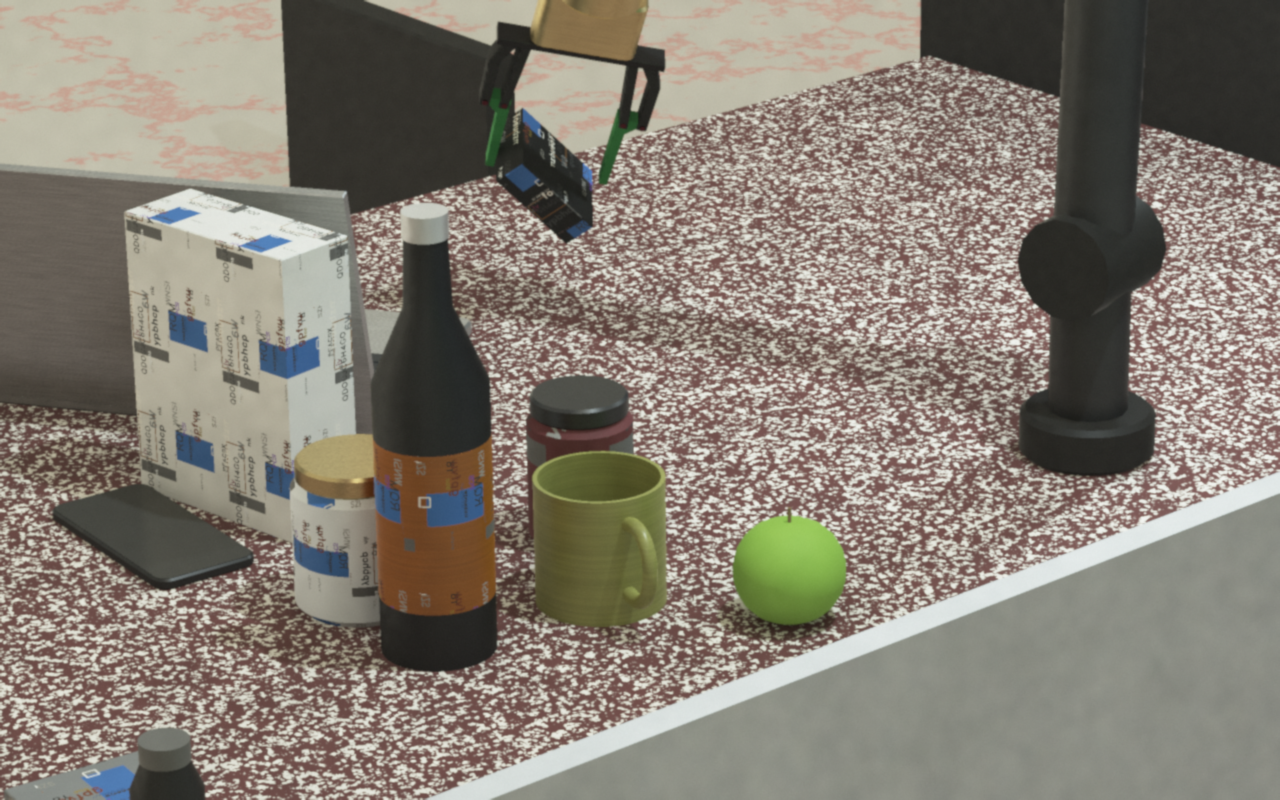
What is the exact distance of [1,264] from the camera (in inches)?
118.51

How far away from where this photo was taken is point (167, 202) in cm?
287.7

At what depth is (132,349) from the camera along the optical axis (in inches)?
119.16

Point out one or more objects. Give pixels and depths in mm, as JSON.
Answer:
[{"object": "box", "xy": [545, 176], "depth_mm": 3175}, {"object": "mug", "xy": [600, 538], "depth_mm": 2690}]

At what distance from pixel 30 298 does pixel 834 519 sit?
0.622 m

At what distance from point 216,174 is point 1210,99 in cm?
296.4

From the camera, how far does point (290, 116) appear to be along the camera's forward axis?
19.571 ft

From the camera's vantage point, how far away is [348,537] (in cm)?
268.7

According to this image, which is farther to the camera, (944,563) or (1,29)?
(1,29)

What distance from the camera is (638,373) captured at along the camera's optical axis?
10.277 ft

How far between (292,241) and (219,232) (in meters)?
0.055

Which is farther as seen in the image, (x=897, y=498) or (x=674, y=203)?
(x=674, y=203)

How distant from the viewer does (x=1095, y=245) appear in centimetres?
286.9

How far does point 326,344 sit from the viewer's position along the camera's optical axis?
2819 millimetres

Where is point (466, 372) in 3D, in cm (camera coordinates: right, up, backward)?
(-10.9, 1.7, -259.5)

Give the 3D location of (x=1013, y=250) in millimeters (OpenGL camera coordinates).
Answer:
(306, 122, -3375)

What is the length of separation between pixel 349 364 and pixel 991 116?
102.9 cm

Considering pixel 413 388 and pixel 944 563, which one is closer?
pixel 413 388
